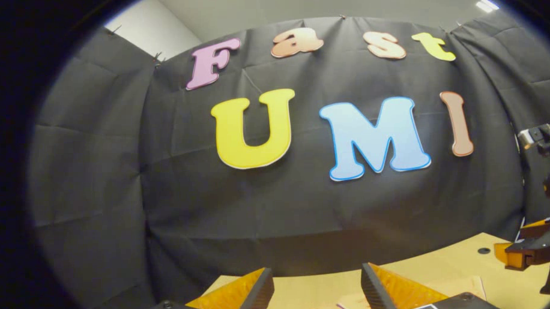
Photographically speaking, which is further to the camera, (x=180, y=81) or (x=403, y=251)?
(x=180, y=81)

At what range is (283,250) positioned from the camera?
61.5cm

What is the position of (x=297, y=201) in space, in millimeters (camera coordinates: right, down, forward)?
(74, 178, 624)

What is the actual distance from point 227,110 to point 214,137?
0.429ft

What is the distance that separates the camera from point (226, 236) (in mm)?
674

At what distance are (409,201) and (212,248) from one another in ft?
2.634

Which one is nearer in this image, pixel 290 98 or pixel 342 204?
pixel 342 204

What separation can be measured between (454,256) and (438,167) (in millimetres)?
394

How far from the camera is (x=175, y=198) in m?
0.750

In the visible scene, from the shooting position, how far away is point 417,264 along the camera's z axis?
0.410 metres

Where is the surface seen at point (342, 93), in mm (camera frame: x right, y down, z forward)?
(229, -259, 633)

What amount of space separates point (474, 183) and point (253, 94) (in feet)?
3.270

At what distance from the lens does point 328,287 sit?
17.72 inches

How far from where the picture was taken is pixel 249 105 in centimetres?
71.9

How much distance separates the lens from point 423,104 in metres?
0.554

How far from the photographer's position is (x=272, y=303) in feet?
1.349

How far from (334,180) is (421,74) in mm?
642

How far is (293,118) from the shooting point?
665mm

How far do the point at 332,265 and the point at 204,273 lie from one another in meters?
0.587

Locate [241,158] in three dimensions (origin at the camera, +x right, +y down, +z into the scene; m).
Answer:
(-0.124, 0.015, 0.692)

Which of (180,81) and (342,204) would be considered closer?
(342,204)
